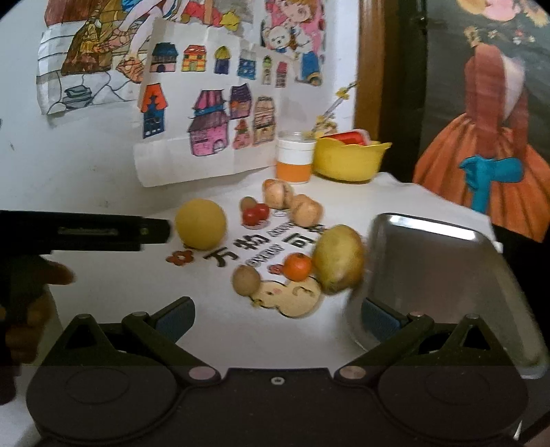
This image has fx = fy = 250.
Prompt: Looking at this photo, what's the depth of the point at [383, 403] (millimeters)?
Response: Maybe 42 millimeters.

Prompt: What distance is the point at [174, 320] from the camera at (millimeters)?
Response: About 102 millimeters from the camera.

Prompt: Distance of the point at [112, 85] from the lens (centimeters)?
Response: It's roughly 24.0 centimeters from the lens.

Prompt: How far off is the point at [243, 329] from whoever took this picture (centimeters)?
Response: Estimated at 18.9 centimeters.

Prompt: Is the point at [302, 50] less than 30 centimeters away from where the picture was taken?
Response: nope

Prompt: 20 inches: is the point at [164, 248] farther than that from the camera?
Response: nope

